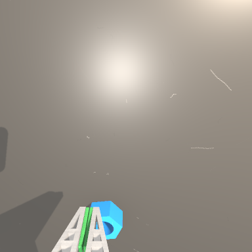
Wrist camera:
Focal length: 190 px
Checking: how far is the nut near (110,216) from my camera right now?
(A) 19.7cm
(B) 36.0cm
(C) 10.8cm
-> (A)
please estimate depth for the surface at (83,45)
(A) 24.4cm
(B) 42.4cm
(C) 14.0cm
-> (C)
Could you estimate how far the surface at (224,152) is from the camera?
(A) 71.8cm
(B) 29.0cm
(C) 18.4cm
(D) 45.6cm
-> (C)
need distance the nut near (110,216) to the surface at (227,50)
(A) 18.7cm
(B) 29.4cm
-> (A)
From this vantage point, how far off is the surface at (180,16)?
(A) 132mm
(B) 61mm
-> (A)
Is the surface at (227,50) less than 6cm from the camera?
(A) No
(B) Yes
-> (A)
